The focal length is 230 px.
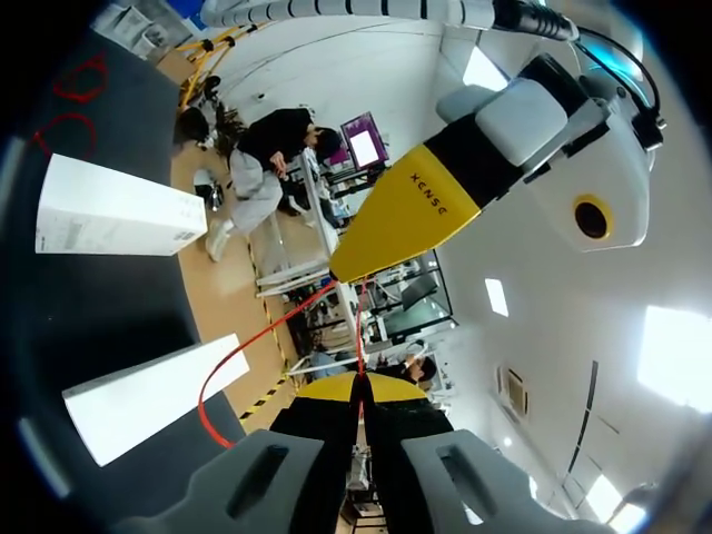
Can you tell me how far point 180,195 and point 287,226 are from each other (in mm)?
2967

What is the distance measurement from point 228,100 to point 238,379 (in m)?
2.723

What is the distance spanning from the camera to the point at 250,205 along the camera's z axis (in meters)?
1.286

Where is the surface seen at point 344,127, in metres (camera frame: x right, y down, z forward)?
(-0.189, -1.552, 2.169)

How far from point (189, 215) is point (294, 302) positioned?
2.316 m

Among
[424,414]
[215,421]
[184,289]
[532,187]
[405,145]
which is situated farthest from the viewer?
[405,145]

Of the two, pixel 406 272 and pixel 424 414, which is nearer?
pixel 424 414

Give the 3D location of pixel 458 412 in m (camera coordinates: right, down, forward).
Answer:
(2.085, 3.009, 4.092)

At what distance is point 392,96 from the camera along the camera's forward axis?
8.970 feet

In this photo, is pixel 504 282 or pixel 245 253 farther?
pixel 504 282

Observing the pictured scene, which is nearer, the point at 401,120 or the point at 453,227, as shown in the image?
the point at 453,227

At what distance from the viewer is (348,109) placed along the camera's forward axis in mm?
2823

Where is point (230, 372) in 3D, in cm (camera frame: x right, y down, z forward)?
(-18.0, 13.7, 26.5)

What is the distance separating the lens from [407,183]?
0.067 m

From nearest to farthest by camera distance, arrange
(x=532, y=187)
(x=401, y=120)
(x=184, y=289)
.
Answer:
(x=184, y=289) < (x=532, y=187) < (x=401, y=120)

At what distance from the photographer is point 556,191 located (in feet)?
4.537

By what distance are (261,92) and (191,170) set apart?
141.1 cm

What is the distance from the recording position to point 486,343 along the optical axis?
4.106 metres

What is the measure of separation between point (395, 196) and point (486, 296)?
426.4 centimetres

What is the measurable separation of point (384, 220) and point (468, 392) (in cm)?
530.1

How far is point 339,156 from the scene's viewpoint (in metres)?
2.173

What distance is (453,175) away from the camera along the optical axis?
0.065 m

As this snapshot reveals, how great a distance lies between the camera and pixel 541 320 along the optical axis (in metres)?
2.101
